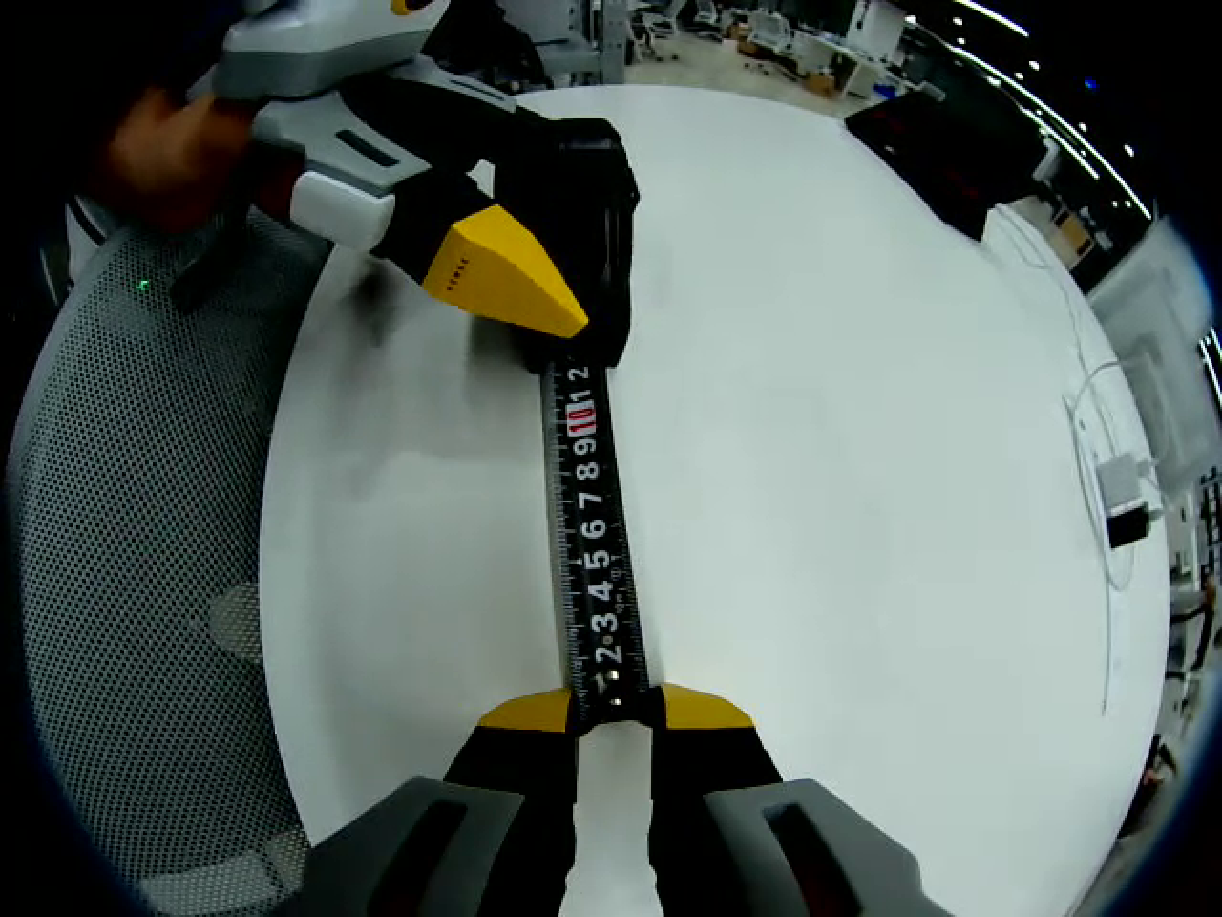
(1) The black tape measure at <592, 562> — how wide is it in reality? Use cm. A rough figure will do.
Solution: 2 cm.
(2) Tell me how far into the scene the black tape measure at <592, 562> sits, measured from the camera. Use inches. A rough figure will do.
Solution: 5 in.
